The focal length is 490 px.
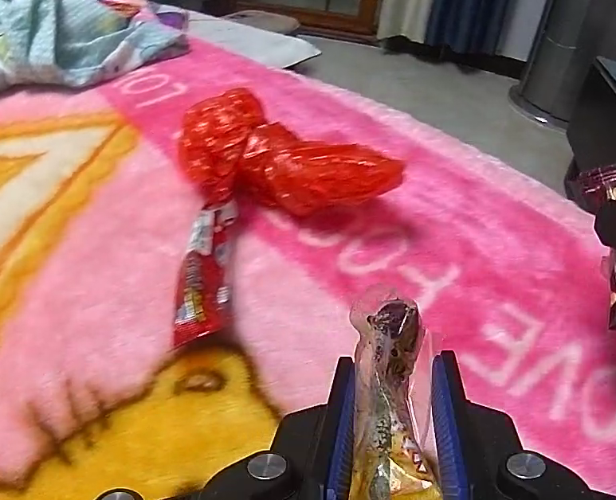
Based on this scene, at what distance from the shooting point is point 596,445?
0.177 meters

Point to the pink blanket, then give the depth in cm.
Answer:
(17, 357), 19.6 cm

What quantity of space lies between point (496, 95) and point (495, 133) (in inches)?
14.46

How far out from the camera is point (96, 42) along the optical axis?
419 millimetres

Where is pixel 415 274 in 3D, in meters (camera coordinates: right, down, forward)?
(0.057, 0.013, 0.256)

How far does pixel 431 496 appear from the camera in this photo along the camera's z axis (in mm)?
85

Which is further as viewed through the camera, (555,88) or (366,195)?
(555,88)

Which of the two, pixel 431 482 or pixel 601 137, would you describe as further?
pixel 601 137

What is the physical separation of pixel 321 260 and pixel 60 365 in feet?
0.468

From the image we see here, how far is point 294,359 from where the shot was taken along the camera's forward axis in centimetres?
21.1

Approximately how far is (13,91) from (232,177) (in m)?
0.307

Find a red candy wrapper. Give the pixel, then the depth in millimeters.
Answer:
[204,278], 225 millimeters

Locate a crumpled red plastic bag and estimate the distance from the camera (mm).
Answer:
[284, 158], 260 mm

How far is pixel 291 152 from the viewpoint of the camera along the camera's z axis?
264 millimetres

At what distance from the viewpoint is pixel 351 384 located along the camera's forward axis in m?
0.106

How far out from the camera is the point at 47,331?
0.689 feet

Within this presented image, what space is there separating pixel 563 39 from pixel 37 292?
1.914 m

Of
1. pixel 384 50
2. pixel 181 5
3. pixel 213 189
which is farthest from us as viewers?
pixel 384 50

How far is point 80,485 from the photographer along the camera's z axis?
158 mm

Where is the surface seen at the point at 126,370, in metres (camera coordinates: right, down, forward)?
(-0.081, 0.051, 0.200)
